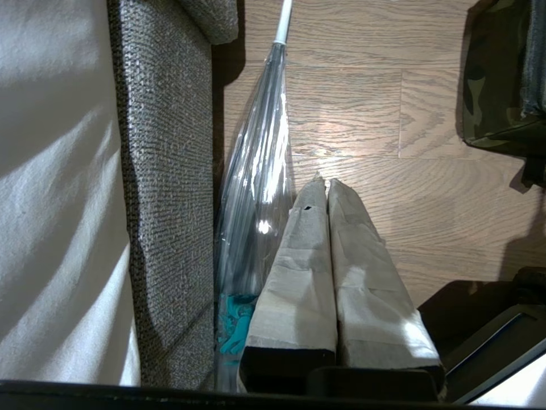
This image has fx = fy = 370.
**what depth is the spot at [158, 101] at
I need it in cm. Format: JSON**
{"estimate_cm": 28}

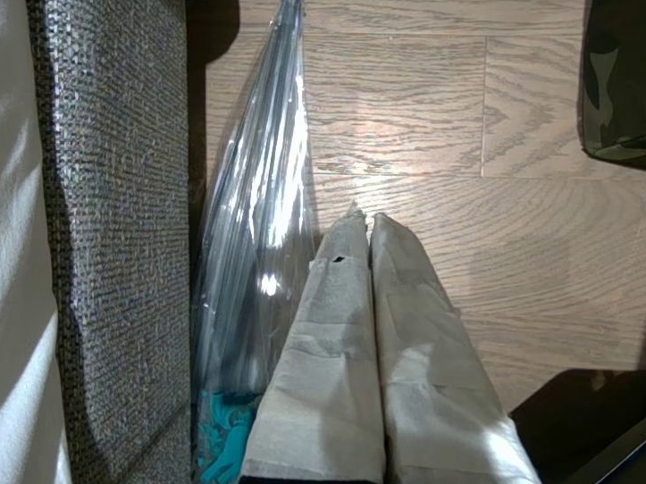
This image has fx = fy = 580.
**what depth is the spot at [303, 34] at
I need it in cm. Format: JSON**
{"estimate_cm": 56}

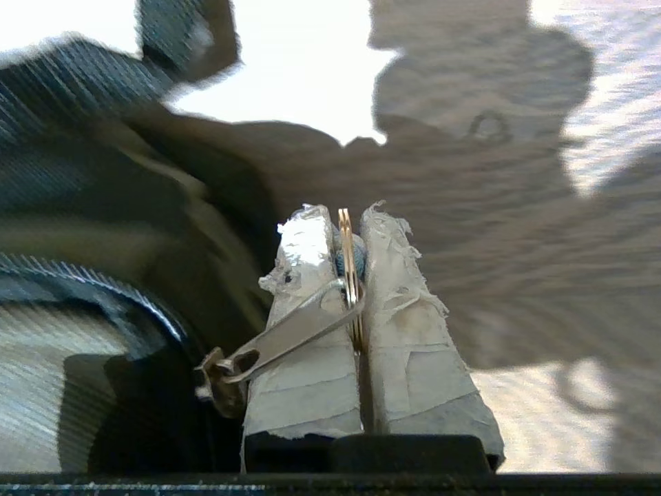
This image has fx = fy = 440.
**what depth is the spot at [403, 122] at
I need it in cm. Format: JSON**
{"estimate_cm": 22}

